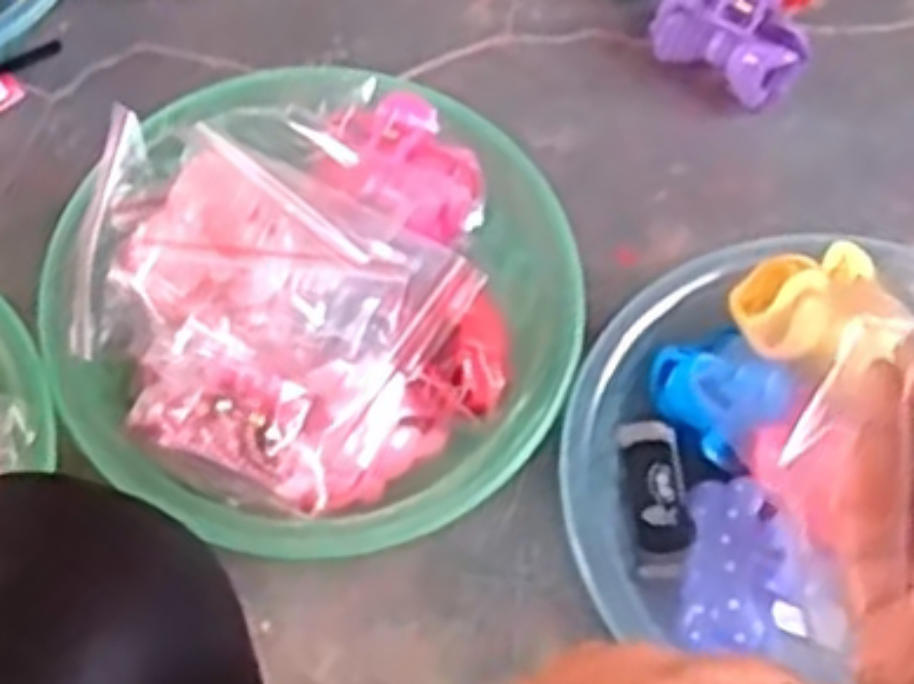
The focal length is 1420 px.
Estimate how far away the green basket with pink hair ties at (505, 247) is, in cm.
64.7
